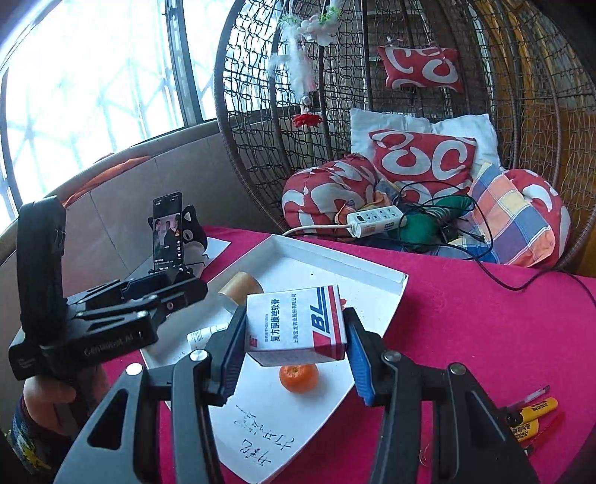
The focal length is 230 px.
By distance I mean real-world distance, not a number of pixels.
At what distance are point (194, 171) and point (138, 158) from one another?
0.180 metres

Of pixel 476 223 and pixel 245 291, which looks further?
pixel 476 223

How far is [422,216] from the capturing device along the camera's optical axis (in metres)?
0.461

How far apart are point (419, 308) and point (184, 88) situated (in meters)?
0.880

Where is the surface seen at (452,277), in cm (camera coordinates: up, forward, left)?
(-4.0, 29.9, -24.6)

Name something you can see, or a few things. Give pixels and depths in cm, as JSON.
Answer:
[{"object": "orange", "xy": [298, 376], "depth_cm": 20.5}, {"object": "tray", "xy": [372, 277], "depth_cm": 31.6}]

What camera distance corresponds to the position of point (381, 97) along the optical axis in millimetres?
716

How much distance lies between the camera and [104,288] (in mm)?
164

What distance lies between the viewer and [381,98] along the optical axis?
28.21 inches

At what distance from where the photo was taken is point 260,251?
40.1cm

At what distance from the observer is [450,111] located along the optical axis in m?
0.622

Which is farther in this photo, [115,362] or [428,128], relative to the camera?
[428,128]

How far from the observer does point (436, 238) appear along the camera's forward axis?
42.1 centimetres

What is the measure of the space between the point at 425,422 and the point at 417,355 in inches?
3.33

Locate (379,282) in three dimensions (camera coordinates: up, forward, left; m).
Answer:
(-0.043, 0.311, -0.120)

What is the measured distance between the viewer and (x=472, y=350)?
19.7 cm

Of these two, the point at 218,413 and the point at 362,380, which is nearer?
the point at 362,380

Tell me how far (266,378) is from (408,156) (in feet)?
2.335
